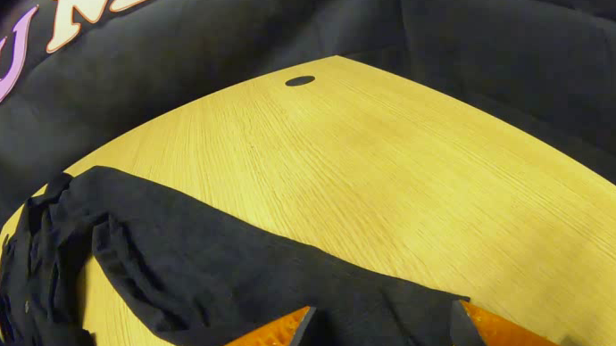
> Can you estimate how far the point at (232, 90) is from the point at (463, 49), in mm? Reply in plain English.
Measured point to point, the point at (463, 49) and the point at (232, 90) are 610 mm apart.
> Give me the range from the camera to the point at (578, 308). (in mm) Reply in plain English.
In camera coordinates, the point at (578, 308) has a depth of 95 mm.
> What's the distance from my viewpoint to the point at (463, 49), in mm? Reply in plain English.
By my estimate, the point at (463, 49) is 673 mm from the camera.
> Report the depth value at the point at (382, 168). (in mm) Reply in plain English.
The camera sees the point at (382, 168) at a depth of 242 mm.
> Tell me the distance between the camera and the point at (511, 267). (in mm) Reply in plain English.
The point at (511, 267) has a depth from the camera of 134 mm.
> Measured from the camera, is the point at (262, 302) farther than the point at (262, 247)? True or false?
False.
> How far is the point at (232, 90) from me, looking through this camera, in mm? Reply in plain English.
The distance between the lens and the point at (232, 90) is 543 mm.
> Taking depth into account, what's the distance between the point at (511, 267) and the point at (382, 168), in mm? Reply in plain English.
From the point at (511, 267) to the point at (382, 168) it is 139 mm.
